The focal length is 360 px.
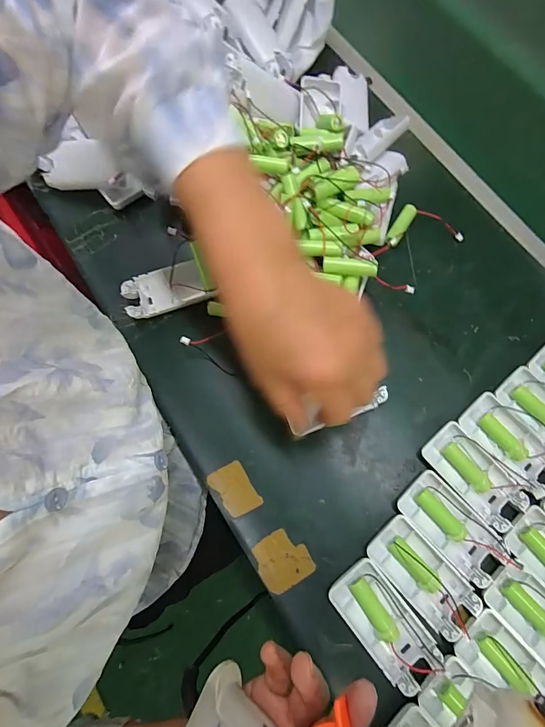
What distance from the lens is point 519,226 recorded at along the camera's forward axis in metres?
0.386

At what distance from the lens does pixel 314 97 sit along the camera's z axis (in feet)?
1.367

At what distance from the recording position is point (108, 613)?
0.755ft

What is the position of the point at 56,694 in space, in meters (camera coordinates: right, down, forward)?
(-0.120, 0.191, 0.217)

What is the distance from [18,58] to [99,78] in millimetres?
35

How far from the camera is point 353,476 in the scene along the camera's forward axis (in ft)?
1.037

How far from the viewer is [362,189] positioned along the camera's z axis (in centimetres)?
35.4

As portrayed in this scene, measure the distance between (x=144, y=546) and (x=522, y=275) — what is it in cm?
43.1

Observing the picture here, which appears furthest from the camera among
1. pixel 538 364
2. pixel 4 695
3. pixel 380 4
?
pixel 380 4

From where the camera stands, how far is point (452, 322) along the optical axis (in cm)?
35.5

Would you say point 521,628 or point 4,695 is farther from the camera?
point 521,628

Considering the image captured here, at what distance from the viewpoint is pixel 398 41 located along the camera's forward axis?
20.62 inches

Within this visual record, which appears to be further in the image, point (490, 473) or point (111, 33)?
point (490, 473)

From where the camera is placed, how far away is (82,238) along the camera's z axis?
42.5cm

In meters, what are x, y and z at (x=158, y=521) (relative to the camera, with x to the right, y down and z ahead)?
(-0.077, 0.113, 0.264)

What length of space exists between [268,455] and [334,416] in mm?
119

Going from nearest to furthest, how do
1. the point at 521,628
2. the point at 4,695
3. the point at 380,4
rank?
the point at 4,695, the point at 521,628, the point at 380,4

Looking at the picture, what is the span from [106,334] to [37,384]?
7.4cm

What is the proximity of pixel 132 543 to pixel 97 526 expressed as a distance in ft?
0.094

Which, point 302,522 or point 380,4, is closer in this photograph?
point 302,522

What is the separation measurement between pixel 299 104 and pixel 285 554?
47.2 cm

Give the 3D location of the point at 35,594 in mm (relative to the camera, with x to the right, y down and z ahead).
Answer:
(-121, 122, 202)

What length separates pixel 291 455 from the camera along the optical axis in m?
0.334
